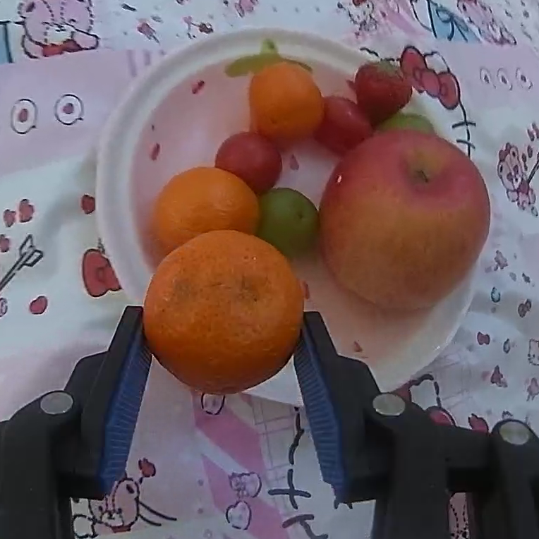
Tell me how wide the tangerine near (223,305) is. Use centimeters.
=> It measures about 4.0 cm.
Need to know the nearer one: the big red apple near (403,209) or the tangerine near (223,305).
=> The tangerine is closer to the camera.
Any idea how far the big red apple near (403,209) is from the tangerine near (223,305), in centimeters?
=> It's about 9.1 cm.
